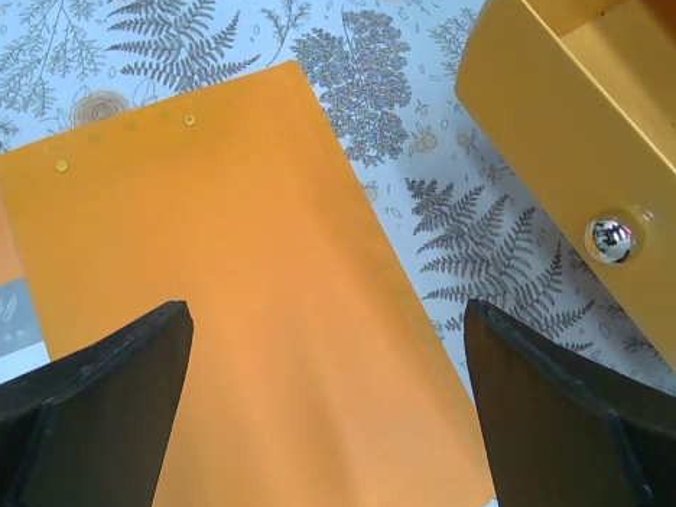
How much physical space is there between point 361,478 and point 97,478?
0.839 ft

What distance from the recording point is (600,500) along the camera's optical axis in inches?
2.96

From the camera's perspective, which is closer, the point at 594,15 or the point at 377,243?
the point at 594,15

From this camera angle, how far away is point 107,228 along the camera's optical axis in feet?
1.148

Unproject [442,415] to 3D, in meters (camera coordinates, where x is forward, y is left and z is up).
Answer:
(0.338, -0.062, -0.096)

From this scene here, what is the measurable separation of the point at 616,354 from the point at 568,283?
2.04 inches

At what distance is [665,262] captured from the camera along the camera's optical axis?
22.7 centimetres

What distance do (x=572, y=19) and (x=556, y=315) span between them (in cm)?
17.7

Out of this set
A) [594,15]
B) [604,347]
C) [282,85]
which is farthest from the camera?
[282,85]

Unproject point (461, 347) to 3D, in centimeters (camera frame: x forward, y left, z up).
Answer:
(35.3, -7.6, -5.8)

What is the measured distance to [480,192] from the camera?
38.6cm

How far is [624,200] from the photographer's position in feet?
0.748

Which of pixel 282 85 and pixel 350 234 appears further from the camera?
pixel 282 85

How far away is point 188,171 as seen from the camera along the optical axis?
1.207 ft

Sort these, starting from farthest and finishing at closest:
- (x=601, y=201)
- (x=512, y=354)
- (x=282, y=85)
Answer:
(x=282, y=85), (x=601, y=201), (x=512, y=354)

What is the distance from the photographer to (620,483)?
0.070 m

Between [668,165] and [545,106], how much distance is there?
58mm

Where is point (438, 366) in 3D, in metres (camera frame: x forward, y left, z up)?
(0.347, -0.061, -0.068)

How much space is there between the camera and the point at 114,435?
0.318 feet

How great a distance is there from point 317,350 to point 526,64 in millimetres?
196

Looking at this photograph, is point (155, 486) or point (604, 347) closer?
point (155, 486)

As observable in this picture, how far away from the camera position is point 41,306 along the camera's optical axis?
331 mm

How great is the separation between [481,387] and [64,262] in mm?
289
